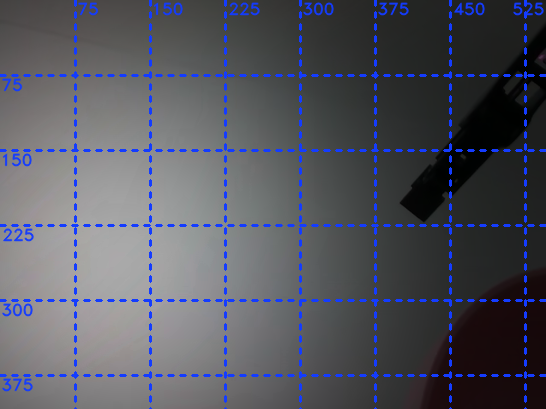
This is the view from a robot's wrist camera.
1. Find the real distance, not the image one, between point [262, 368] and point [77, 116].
37.3 cm.
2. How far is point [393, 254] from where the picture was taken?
57.7 cm.
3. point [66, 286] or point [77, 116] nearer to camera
Point [66, 286].
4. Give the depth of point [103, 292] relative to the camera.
52.8 cm.
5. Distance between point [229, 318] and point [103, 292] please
13.1 cm.
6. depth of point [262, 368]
49.4 cm.
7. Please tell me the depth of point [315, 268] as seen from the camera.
55.4 cm.
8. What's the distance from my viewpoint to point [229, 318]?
52.0 cm.
